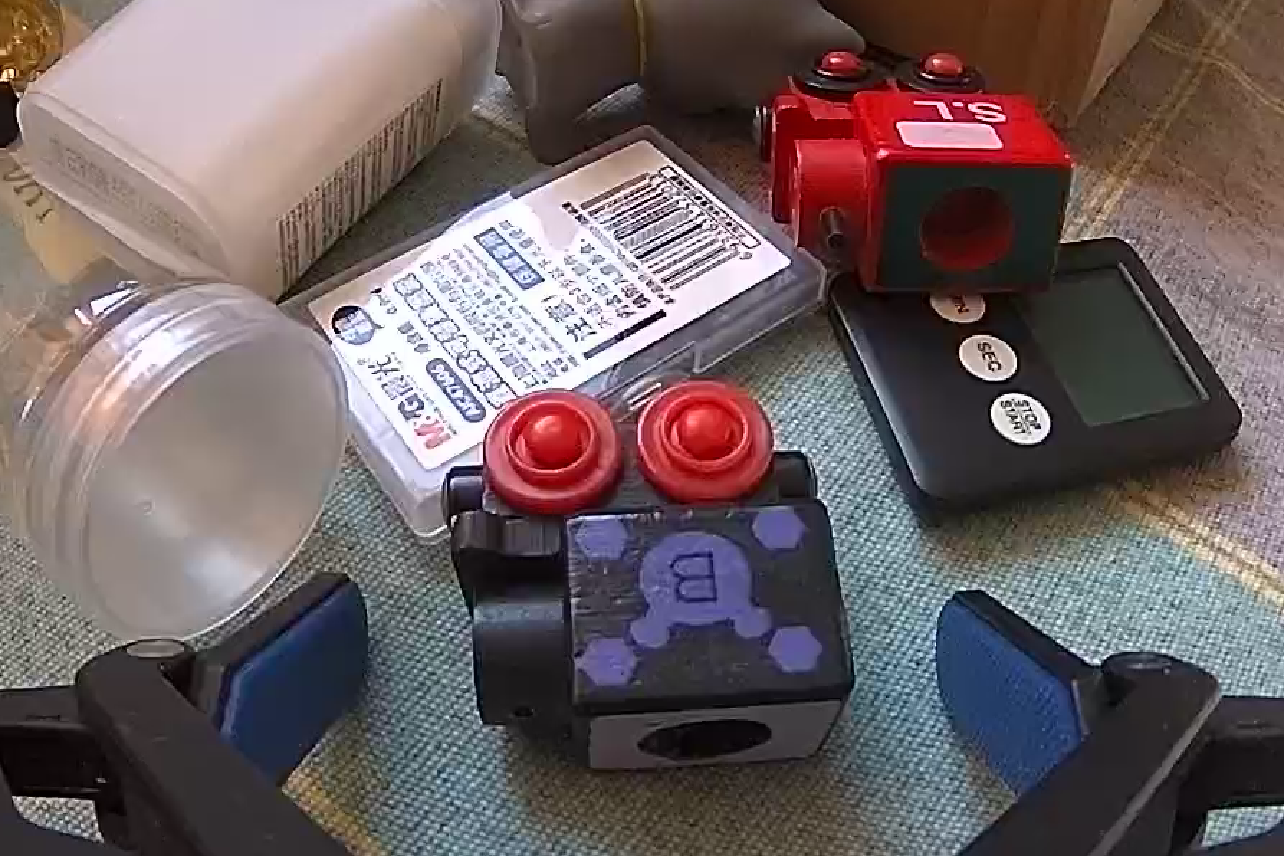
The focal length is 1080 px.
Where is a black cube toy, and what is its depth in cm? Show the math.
Location: (654, 606)
Edges: (468, 601), (834, 552)
Span in the image = √((834 - 468)² + (601 - 552)²) = 369 px
True span ≈ 4.9 cm
Distance = focal length × true span / span in the image = 1080 × 4.9 / 369 = 14.3 cm
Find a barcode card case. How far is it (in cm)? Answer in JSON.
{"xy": [614, 275], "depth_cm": 19.5}
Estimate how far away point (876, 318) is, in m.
0.191
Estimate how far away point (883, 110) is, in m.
0.192
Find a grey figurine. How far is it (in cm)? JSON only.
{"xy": [702, 15], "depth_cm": 21.3}
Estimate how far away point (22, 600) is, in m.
0.157
